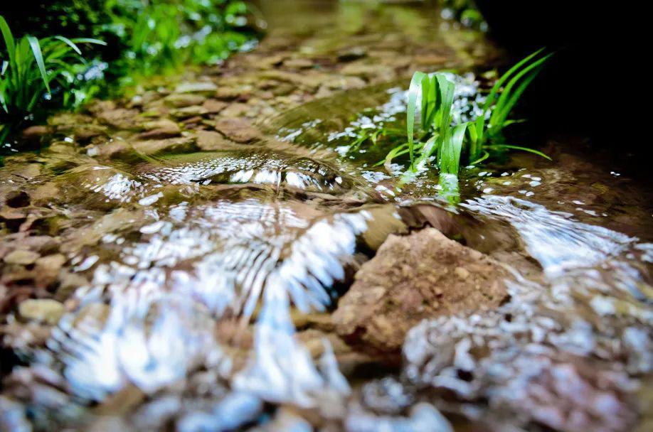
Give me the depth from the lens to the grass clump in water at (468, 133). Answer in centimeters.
Around 62.0 centimeters.

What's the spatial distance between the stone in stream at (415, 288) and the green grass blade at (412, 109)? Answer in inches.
9.2 inches

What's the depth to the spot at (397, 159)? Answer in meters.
The spot at (397, 159) sits about 0.617 meters away.

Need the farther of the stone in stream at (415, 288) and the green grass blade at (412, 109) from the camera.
The green grass blade, I'd say.

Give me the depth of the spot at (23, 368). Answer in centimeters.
That's 36.1 centimeters.

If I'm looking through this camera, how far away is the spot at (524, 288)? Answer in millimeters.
The camera is 422 millimeters from the spot at (524, 288).

